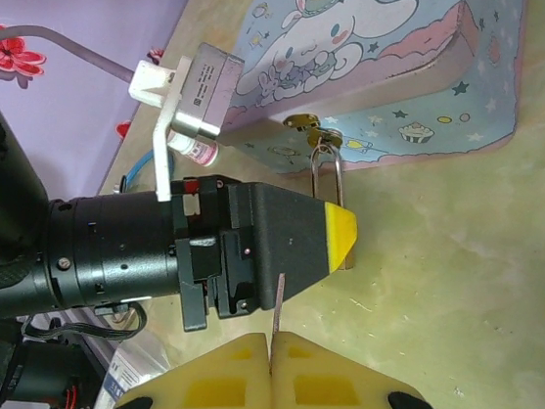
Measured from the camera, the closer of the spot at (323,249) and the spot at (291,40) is the spot at (323,249).
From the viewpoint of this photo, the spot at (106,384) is 33.2cm away.
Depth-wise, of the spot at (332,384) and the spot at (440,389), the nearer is the spot at (332,384).
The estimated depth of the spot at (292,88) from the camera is 21.0cm.
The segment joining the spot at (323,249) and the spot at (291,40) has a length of 13.1cm.
